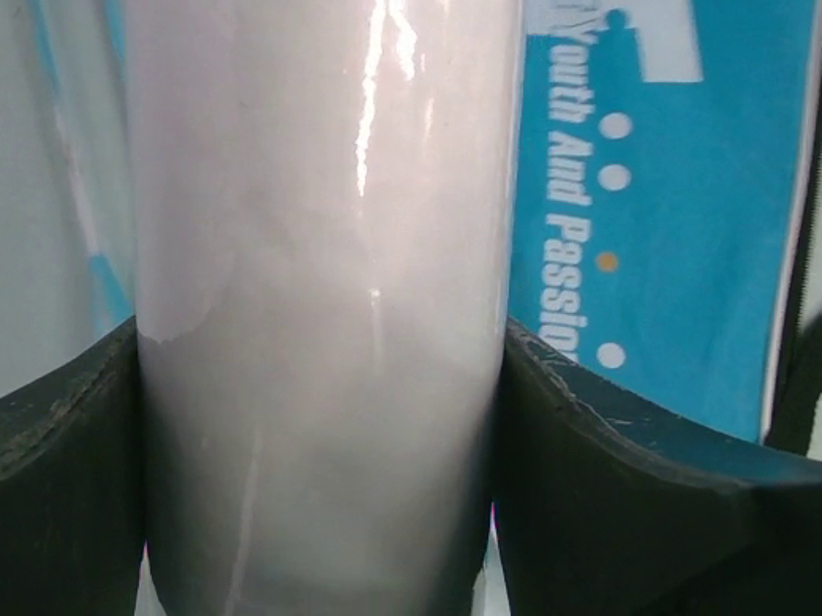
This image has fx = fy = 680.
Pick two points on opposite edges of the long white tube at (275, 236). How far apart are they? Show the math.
Actual size ≈ 5.4 cm
Opposite edges: (138, 236), (508, 236)
Apparent size = 508 − 138 = 370 px
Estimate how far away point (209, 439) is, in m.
0.10
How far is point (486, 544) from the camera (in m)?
0.12
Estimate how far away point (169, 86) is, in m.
0.09
